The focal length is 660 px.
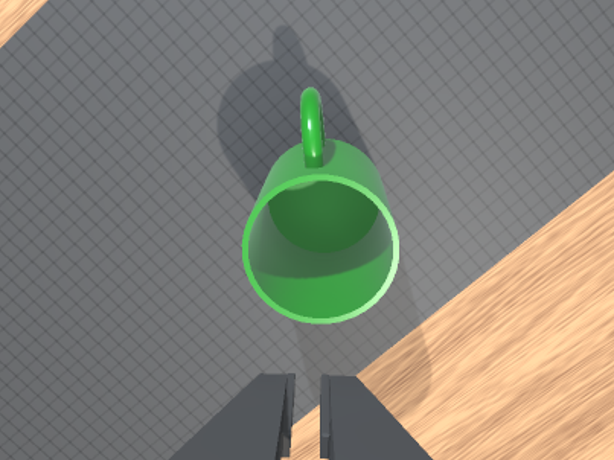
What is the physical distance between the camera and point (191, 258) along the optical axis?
43.5cm

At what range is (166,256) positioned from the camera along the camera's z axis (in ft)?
1.429

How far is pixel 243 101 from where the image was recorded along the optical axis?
1.322 feet

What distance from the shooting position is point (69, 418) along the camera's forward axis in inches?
18.67

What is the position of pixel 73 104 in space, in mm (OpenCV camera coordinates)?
(-143, -78, 408)

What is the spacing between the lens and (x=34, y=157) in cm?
41.9

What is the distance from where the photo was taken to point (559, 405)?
0.458 meters

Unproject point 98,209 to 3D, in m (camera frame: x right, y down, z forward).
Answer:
(-0.133, -0.014, 0.428)

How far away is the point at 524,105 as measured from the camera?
39.6 centimetres

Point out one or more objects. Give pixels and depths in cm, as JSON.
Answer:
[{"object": "mug", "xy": [320, 229], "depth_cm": 42.1}]

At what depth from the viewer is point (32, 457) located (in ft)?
1.591
